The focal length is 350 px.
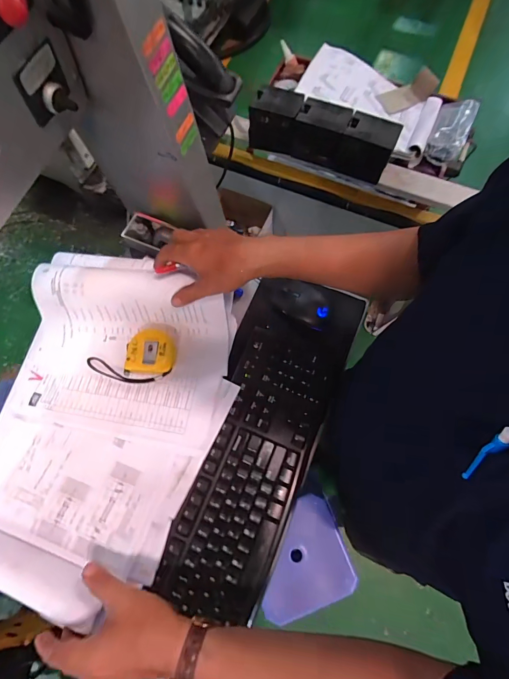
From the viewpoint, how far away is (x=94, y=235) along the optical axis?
2061mm

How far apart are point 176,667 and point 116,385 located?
1.104 ft

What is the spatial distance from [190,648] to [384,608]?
1344mm

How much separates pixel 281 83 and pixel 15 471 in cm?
135.5

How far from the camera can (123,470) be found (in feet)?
1.581

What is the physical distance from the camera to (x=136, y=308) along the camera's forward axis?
20.50 inches

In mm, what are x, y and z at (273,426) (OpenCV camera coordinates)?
(28, 126, 500)

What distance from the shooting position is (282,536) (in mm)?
471

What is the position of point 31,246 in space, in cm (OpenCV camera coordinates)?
(-128.6, -53.6, 198.6)

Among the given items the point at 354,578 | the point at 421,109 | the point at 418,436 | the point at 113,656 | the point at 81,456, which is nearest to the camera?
the point at 113,656

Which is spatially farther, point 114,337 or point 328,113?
point 328,113

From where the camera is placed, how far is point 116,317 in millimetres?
535

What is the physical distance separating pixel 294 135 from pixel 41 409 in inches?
36.32

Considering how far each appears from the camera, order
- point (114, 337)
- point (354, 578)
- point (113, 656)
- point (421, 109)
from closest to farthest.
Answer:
point (113, 656) → point (114, 337) → point (354, 578) → point (421, 109)

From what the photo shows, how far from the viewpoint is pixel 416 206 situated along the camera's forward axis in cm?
114.9

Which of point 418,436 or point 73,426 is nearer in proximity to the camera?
point 73,426

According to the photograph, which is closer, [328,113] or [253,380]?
[253,380]

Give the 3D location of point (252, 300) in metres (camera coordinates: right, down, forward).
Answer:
(-0.003, -0.062, 0.555)

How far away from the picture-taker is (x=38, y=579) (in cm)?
41.3

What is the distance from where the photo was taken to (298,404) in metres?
0.510

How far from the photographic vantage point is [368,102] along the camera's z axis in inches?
43.55

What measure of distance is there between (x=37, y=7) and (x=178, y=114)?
0.500 feet

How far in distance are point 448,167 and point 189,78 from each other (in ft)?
2.993
